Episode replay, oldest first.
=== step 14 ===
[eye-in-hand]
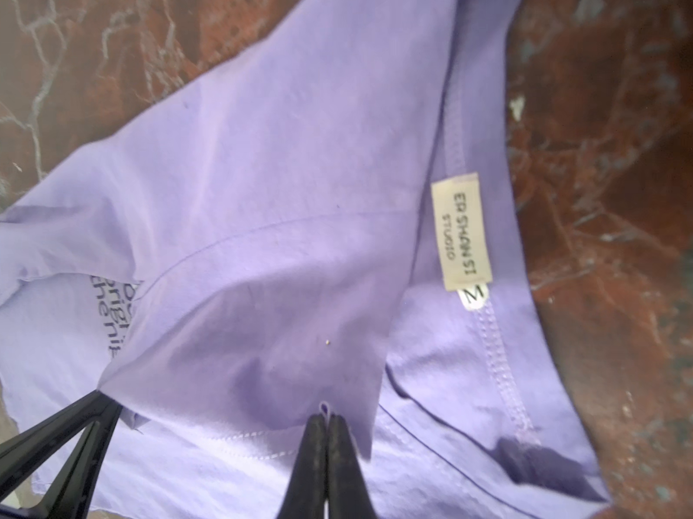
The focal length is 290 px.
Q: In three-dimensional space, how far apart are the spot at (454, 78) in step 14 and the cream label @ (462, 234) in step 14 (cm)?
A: Roughly 5.3 cm.
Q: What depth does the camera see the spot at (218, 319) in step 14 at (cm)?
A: Roughly 15.0 cm.
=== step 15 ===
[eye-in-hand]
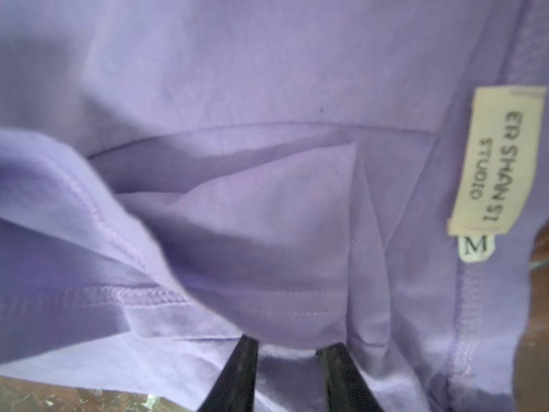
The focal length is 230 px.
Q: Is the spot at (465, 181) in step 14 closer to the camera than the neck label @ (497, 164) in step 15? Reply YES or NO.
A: NO.
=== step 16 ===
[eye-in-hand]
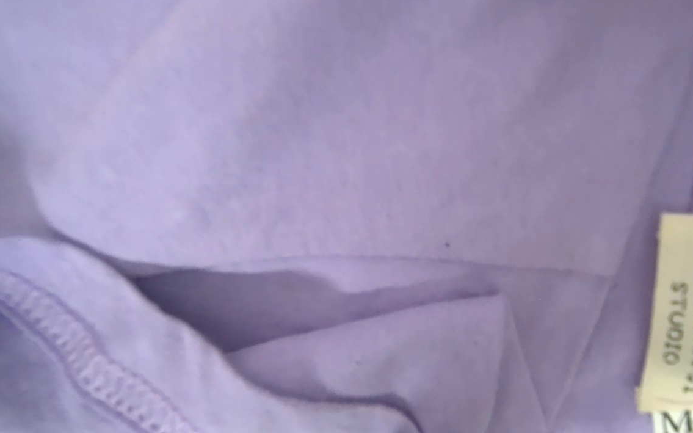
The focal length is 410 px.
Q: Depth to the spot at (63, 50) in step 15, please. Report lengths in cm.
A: Roughly 7.4 cm.
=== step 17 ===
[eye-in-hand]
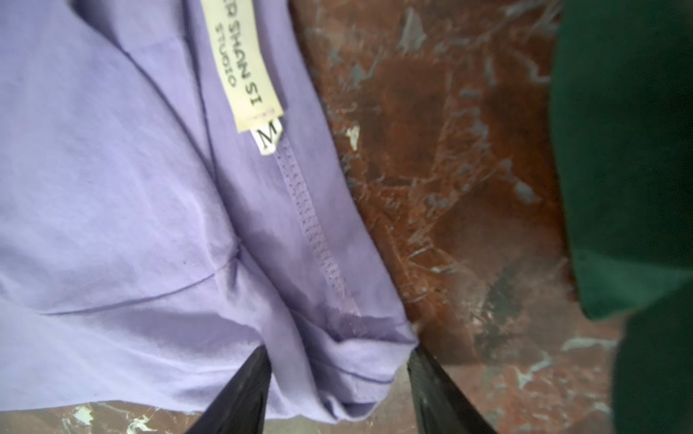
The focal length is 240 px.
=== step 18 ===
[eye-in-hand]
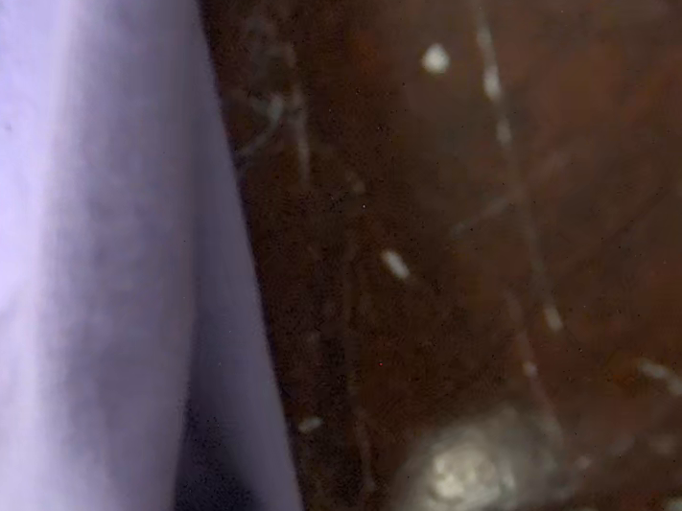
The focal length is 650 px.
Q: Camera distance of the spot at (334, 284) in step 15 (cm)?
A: Roughly 8.0 cm.
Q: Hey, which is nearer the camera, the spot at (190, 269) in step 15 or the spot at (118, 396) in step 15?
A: The spot at (190, 269) in step 15.
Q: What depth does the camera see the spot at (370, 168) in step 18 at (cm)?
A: Roughly 6.7 cm.
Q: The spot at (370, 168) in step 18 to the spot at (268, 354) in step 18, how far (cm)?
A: Roughly 2.4 cm.
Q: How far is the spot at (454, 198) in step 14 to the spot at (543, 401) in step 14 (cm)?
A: Roughly 8.0 cm.
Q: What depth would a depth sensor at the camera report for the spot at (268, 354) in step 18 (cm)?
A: Roughly 7.6 cm.
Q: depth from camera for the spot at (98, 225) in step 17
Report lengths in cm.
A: Roughly 9.0 cm.
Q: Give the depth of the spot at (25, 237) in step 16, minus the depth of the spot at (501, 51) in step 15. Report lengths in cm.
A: 3.8 cm.
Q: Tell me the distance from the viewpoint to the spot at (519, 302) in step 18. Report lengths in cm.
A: Roughly 6.4 cm.
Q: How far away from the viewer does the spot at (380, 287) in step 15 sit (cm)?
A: Roughly 7.8 cm.
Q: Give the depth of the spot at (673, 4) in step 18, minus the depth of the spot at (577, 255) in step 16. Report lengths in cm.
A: -2.1 cm.
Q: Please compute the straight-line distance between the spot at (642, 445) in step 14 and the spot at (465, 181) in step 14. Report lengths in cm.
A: Roughly 10.7 cm.
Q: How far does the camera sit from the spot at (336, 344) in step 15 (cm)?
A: Roughly 8.0 cm.
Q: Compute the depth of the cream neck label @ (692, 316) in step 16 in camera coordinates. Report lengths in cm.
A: Roughly 6.9 cm.
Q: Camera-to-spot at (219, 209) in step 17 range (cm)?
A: Roughly 8.2 cm.
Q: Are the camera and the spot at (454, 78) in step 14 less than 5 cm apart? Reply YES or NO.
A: NO.
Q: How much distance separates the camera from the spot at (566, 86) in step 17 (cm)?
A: Roughly 6.0 cm.
